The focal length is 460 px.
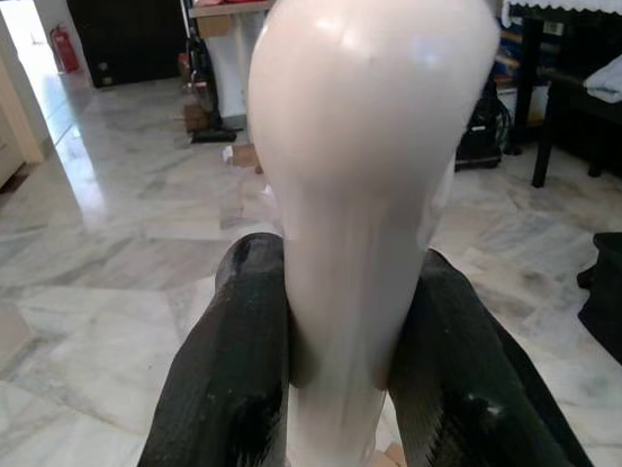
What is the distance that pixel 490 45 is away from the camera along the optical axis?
65 mm

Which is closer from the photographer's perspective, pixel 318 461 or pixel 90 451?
pixel 318 461

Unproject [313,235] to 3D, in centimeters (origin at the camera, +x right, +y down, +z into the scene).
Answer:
(0.0, 0.0, 6.3)

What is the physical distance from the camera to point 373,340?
7.4cm

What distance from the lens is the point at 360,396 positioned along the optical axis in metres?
0.087

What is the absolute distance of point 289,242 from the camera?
6.8 cm

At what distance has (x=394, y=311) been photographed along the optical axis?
7.1 cm

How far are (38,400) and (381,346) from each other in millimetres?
1303

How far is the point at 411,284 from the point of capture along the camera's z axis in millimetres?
69

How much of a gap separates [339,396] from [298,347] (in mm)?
17

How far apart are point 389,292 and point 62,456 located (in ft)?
3.859

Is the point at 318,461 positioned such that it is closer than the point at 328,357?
No

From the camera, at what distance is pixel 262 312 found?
0.069 m

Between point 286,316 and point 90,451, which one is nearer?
point 286,316

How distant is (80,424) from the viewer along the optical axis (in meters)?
1.052

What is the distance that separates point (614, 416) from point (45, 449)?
4.019 feet

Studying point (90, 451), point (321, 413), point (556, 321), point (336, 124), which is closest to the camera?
point (336, 124)

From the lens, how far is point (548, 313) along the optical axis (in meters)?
1.239

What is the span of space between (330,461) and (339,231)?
0.232 ft

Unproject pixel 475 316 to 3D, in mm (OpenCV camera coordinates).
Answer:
(24, 12, 67)

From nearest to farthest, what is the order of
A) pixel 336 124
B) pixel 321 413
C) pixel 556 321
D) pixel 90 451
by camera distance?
pixel 336 124
pixel 321 413
pixel 90 451
pixel 556 321

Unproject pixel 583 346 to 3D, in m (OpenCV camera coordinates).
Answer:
(0.665, 0.275, 1.136)
